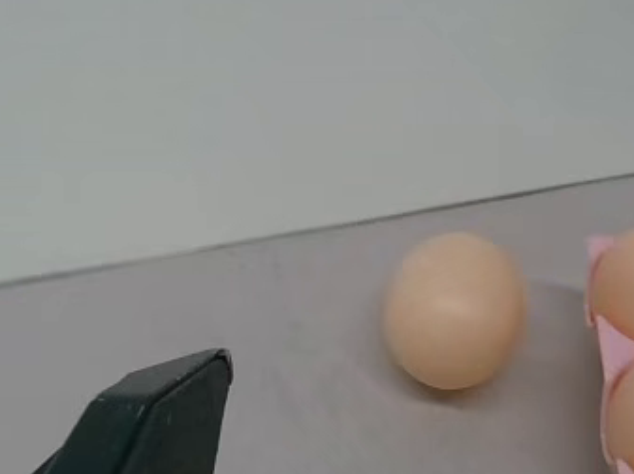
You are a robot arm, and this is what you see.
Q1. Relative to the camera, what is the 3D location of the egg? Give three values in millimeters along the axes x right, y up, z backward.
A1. (13, 7, -201)

